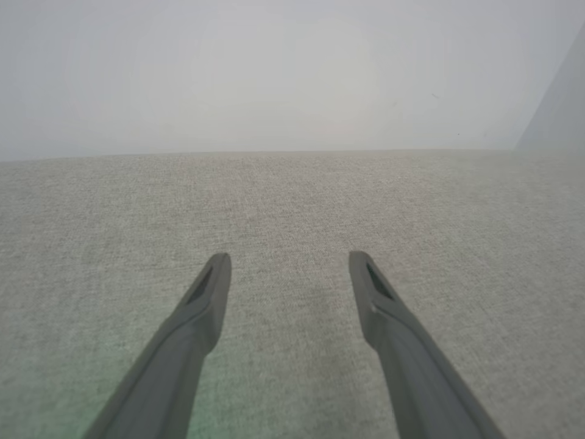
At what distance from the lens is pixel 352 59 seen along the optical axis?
404mm

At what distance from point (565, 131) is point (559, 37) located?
178mm

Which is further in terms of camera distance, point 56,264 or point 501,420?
point 56,264

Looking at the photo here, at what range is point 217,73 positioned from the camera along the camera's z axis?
0.366m

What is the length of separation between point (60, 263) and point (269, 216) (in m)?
0.106

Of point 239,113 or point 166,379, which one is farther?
point 239,113

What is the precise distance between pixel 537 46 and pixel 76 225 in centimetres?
68.9

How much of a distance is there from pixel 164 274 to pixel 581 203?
284 mm

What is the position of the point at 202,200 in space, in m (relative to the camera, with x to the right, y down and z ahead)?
(-0.057, -0.012, 0.185)

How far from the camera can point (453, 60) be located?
1.476ft

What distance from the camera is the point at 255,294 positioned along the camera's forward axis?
5.21 inches

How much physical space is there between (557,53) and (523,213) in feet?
1.732

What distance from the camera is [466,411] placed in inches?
2.15

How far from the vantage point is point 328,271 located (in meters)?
0.144

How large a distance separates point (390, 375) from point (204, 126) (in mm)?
399

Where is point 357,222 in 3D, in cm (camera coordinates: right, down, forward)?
(3.7, 0.2, 17.5)

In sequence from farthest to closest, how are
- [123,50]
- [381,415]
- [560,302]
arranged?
1. [123,50]
2. [560,302]
3. [381,415]

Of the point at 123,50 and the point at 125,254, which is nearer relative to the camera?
the point at 125,254

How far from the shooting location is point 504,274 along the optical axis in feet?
0.490

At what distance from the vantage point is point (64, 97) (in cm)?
33.4

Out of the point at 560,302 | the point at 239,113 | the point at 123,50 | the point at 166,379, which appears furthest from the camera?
the point at 239,113

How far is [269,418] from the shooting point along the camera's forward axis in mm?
97

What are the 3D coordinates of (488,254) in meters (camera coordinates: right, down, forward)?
(0.105, 0.019, 0.160)
